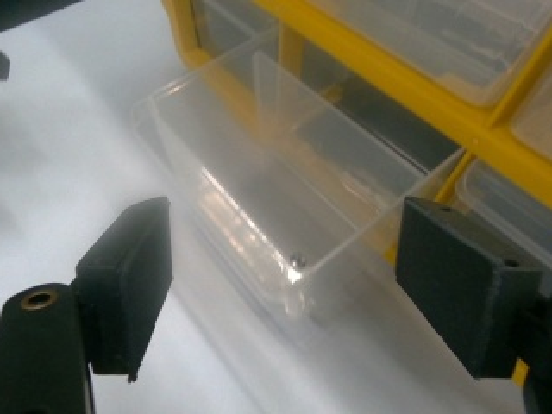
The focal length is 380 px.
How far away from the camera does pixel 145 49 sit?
1.168ft

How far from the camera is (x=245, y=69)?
8.51 inches

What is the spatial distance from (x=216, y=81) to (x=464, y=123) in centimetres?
12.6

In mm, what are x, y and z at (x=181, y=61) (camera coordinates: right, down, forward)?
(-85, -131, 331)

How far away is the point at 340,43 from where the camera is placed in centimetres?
18.1

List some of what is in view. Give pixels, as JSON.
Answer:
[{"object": "small screw", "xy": [297, 257]}]

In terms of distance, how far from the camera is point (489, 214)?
155 millimetres

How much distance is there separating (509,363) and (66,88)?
371 mm

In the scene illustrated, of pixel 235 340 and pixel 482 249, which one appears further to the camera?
pixel 235 340

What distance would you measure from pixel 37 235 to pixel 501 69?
0.917ft

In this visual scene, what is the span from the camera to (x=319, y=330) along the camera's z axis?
22.2cm

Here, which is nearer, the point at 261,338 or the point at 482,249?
the point at 482,249

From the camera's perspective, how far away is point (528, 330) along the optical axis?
0.230 ft

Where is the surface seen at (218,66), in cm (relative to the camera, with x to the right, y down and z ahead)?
(-3.1, -7.5, 19.8)

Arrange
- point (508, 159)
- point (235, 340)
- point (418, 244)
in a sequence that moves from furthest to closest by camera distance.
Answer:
1. point (235, 340)
2. point (508, 159)
3. point (418, 244)

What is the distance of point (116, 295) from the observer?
2.61 inches

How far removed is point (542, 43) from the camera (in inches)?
4.71

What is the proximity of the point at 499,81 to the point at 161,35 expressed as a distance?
1.070 feet
